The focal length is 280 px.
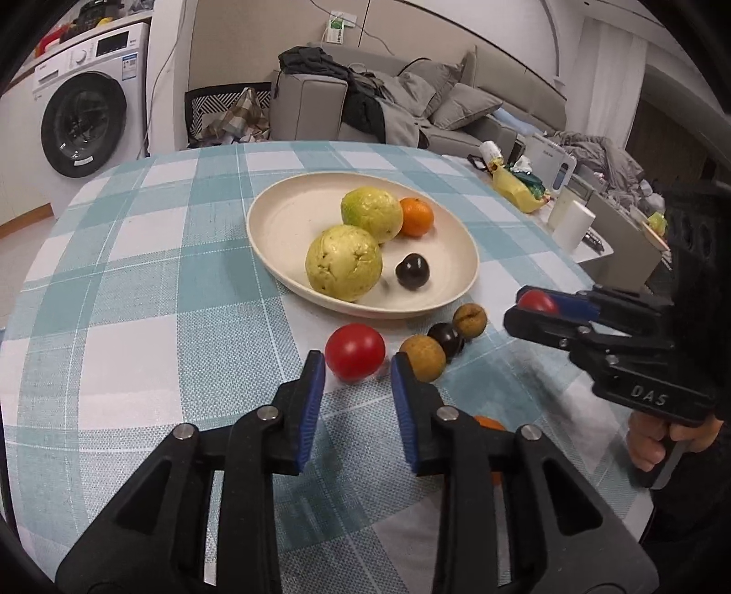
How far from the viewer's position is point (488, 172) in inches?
33.41

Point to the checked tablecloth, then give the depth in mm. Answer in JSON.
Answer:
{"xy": [136, 283], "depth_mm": 164}

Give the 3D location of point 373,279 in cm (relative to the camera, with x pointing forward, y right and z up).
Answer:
(17.0, 1.0, 0.4)

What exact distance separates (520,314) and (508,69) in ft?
8.531

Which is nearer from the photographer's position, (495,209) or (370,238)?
(370,238)

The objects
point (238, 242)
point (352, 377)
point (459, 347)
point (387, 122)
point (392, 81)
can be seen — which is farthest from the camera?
point (392, 81)

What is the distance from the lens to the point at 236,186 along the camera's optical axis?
0.942 feet

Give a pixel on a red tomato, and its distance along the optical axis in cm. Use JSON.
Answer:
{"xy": [355, 350], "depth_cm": 13.5}

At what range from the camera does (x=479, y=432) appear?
0.066 meters

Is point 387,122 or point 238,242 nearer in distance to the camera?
point 238,242

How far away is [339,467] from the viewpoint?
0.116m

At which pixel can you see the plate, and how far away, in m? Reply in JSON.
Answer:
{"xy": [283, 214], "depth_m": 0.246}

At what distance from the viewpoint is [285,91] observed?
0.993 meters

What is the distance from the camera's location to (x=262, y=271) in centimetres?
20.1

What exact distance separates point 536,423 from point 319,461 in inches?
5.73

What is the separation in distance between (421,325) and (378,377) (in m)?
0.055

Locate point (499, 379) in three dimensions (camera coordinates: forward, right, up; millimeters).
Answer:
(171, 99, -66)

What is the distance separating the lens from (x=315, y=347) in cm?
16.5

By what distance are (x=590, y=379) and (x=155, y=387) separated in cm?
33.5

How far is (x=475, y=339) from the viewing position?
7.59 inches
